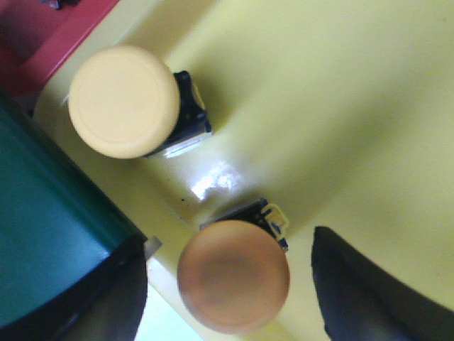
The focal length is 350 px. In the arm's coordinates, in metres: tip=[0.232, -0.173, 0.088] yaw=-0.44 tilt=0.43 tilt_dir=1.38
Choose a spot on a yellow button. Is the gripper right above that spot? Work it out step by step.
Yellow button: pixel (233, 275)
Going straight down, the gripper lands at: (233, 258)
Error right in the picture ≈ 0.000 m
Error up in the picture ≈ -0.005 m
Picture right, in the arm's axes = (cos(yaw), sin(yaw)) = (cos(-0.44), sin(-0.44)) = (0.905, -0.426)
Picture up, in the arm's axes = (-sin(yaw), cos(yaw)) = (0.426, 0.905)
Move = error right · picture right + error up · picture up = 0.000 · (0.905, -0.426) + (-0.005) · (0.426, 0.905) = (-0.002, -0.005) m
Target = tip + move = (0.232, -0.173) + (-0.002, -0.005) = (0.230, -0.178) m
Length of the move = √((-0.002)² + (-0.005)²) = 0.005 m
Lined up (within 0.02 m)? 0.005 < 0.02, so yes
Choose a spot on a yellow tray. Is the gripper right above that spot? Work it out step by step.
Yellow tray: pixel (340, 106)
Going straight down, the gripper lands at: (233, 258)
Error right in the picture ≈ 0.051 m
Error up in the picture ≈ 0.064 m
Picture right, in the arm's axes = (cos(yaw), sin(yaw)) = (cos(-0.44), sin(-0.44)) = (0.905, -0.426)
Picture up, in the arm's axes = (-sin(yaw), cos(yaw)) = (0.426, 0.905)
Move = error right · picture right + error up · picture up = 0.051 · (0.905, -0.426) + 0.064 · (0.426, 0.905) = (0.073, 0.036) m
Target = tip + move = (0.232, -0.173) + (0.073, 0.036) = (0.305, -0.137) m
Length of the move = √(0.073² + 0.036²) = 0.081 m
Lined up (within 0.02 m)? 0.081 ≥ 0.02, so no
